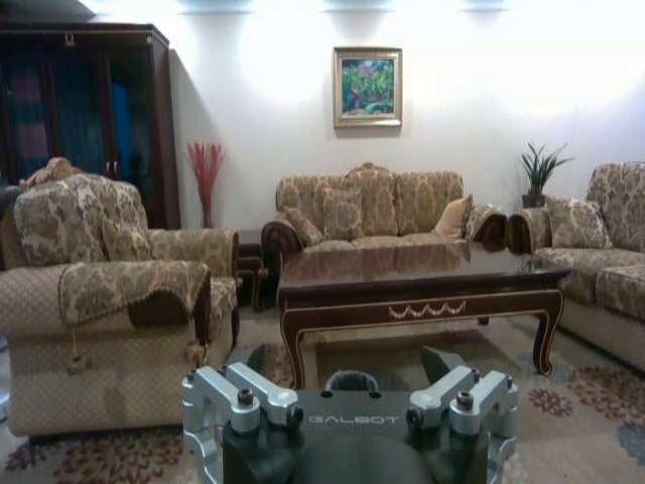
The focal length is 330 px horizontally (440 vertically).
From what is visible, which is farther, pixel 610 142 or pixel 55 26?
pixel 610 142

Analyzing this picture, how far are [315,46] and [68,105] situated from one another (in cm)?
247.3

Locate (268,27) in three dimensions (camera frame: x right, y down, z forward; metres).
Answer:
(-0.611, -1.707, 3.469)

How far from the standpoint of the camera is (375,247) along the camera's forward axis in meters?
2.857

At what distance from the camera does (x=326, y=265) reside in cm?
212.6

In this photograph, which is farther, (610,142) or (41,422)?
(610,142)

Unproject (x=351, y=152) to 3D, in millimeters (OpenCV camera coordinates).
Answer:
(284, -751, 3675)

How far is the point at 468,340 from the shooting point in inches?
92.19

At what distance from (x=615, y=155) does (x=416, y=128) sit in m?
2.376

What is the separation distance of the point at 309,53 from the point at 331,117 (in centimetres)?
54.9

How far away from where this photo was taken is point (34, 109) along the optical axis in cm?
306.6

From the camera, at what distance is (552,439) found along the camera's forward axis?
146.8 centimetres

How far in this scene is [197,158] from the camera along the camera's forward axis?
11.045ft

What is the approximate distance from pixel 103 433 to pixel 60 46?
2787 mm

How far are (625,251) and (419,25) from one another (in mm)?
2481

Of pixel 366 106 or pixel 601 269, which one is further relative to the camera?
pixel 366 106

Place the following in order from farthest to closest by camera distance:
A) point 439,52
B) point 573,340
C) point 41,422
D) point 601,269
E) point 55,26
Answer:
1. point 439,52
2. point 55,26
3. point 573,340
4. point 601,269
5. point 41,422

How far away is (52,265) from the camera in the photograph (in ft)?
4.812

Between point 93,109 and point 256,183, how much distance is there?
162.5 centimetres

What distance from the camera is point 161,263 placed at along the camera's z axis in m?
1.359

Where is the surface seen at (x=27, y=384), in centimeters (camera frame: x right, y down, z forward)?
(-138.8, 50.3, 150.9)

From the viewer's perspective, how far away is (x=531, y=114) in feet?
12.218

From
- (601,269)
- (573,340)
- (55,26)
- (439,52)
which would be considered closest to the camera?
(601,269)
